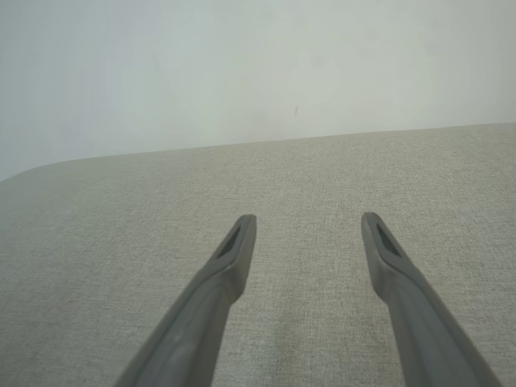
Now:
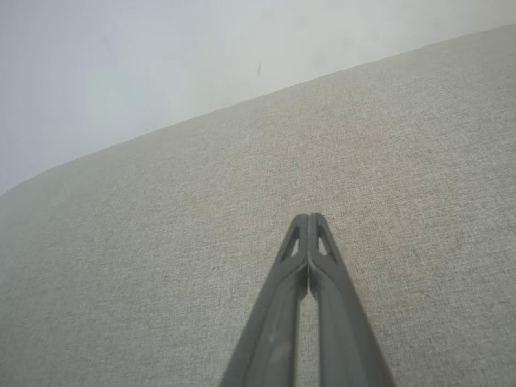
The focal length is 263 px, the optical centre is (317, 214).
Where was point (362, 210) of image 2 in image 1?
hidden
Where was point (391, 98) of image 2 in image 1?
[437, 184]
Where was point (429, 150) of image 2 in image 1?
[480, 262]
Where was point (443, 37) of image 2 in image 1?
[482, 115]
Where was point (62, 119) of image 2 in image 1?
[92, 112]
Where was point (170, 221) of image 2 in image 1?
[185, 274]
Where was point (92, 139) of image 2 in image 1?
[116, 136]
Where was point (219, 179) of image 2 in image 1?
hidden
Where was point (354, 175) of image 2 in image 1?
hidden
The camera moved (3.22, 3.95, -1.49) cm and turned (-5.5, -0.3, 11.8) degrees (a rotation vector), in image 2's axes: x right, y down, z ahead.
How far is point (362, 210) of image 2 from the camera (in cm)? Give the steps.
Match in image 1: hidden, so can't triangulate
Estimated depth: about 17.3 cm
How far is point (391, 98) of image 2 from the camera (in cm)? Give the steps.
Match in image 1: (437, 184)
Lens distortion: small
With the camera's turn undone = (437, 184) rotated by (5.5, 0.3, -11.8) degrees = (430, 133)
Shift in x = 430 - 391 = 39 px
Pixels from centre = 430 - 317 = 113 px
Depth = (focal length * move right - pixels from centre * move ahead) / shift = (263 * 3.22 - 113 * (-1.49)) / 39 = (846.86 - (-168.37)) / 39 = 1015.23 / 39 = 26.0 cm
